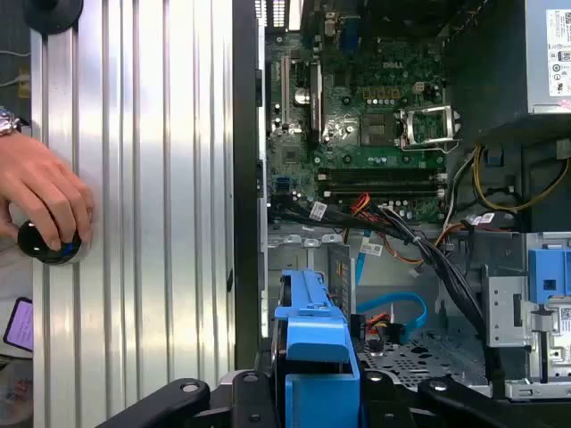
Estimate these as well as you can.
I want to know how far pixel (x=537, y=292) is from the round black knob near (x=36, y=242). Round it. Approximately 51cm.
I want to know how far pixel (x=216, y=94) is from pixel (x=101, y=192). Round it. Approximately 20cm.
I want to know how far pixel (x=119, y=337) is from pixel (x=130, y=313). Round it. Approximately 3cm.
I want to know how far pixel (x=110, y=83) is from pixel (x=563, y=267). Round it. Approximately 54cm.
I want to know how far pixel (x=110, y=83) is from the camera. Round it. Looks like 46cm.
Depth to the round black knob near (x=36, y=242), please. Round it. The round black knob near (x=36, y=242) sits about 41cm away.
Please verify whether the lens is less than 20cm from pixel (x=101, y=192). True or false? False
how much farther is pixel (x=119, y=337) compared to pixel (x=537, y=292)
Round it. by 16cm
